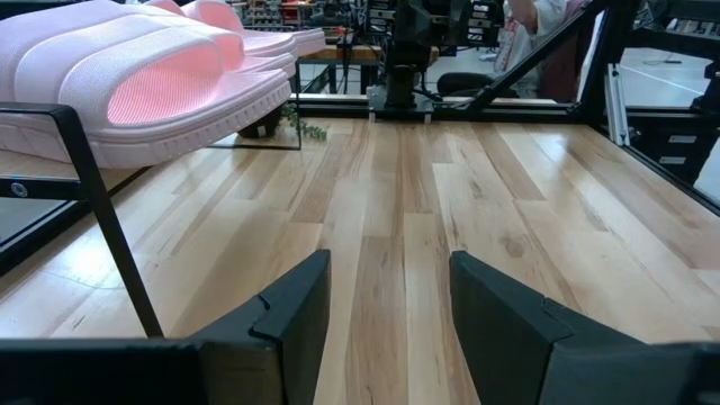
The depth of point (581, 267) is 34 centimeters.
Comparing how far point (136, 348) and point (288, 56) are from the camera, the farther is point (288, 56).
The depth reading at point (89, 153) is 16 centimeters.
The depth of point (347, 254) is 36 centimeters.
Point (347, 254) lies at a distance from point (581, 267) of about 22 centimeters.
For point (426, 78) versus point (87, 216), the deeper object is point (426, 78).
